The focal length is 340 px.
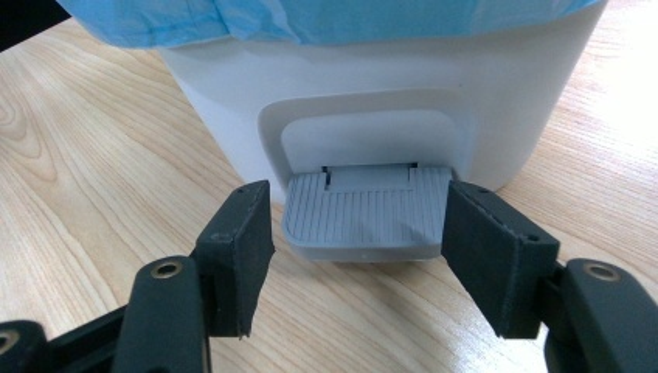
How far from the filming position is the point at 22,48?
0.390m

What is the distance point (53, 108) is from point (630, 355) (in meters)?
0.381

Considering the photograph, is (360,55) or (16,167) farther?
(16,167)

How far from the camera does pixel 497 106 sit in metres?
0.108

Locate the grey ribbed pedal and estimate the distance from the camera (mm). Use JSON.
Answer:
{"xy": [360, 213], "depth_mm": 130}

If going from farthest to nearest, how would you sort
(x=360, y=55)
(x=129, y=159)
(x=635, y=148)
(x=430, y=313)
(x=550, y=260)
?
(x=129, y=159) → (x=635, y=148) → (x=430, y=313) → (x=360, y=55) → (x=550, y=260)

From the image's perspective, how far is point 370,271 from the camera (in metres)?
0.147

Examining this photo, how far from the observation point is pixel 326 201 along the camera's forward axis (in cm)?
13.7

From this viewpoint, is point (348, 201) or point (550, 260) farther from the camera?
point (348, 201)

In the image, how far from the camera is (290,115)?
120 mm

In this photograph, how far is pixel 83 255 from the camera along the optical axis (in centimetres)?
18.1

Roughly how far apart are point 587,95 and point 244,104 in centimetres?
19.1

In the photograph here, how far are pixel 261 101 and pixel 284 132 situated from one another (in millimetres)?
22

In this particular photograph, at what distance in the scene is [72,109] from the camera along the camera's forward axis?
0.282 meters

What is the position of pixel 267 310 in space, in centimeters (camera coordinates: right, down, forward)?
(-2.6, 5.3, 14.4)

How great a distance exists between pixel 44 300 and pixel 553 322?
0.708 ft

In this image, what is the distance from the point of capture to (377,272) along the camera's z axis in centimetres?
14.6

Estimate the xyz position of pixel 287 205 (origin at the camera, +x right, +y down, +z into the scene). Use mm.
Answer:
(-16, 8, 139)
